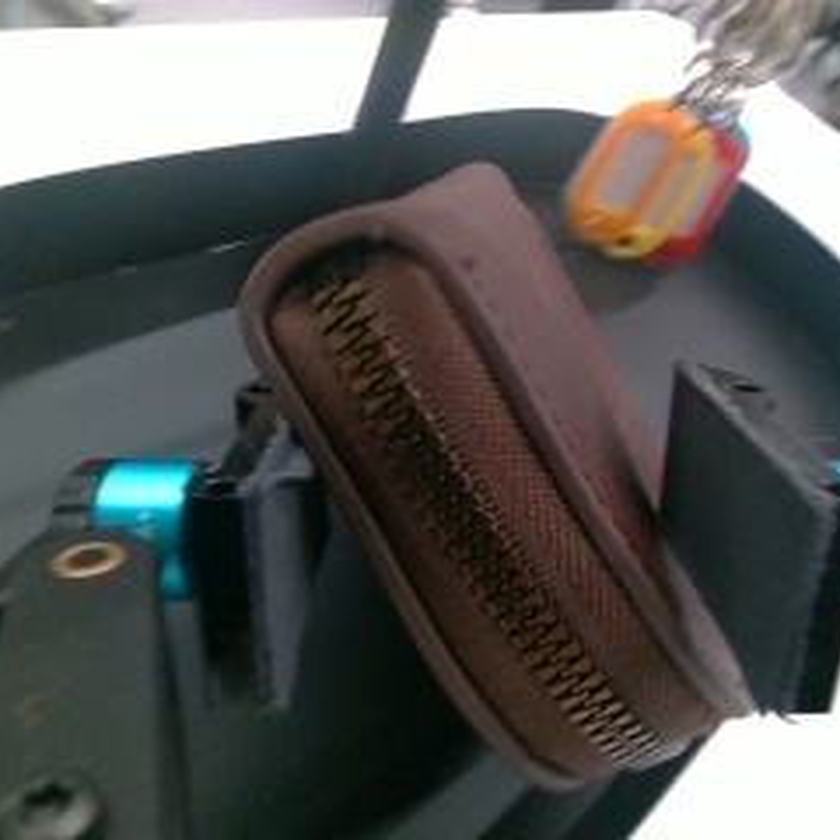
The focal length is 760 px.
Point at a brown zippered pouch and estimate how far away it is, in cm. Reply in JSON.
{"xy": [477, 474], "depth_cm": 8.6}
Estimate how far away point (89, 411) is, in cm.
15.2
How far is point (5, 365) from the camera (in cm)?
15.0
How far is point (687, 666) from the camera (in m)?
0.092
